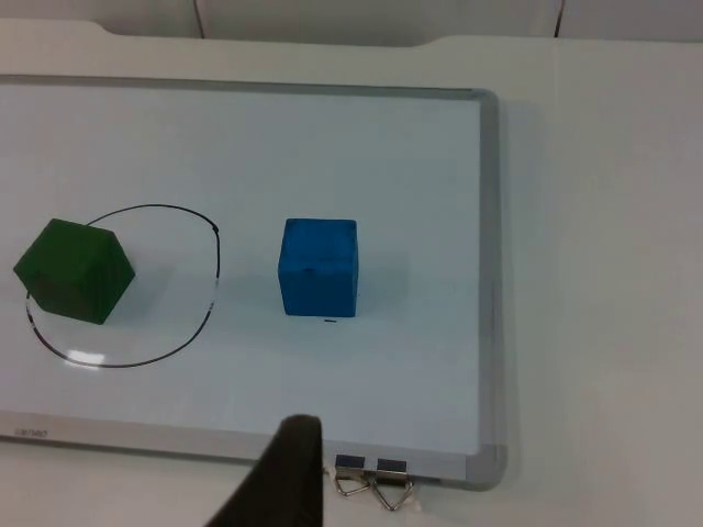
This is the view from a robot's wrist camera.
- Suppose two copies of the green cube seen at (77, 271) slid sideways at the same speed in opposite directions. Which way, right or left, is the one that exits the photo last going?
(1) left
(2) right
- (2) right
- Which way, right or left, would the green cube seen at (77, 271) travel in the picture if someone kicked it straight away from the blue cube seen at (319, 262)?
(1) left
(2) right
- (1) left
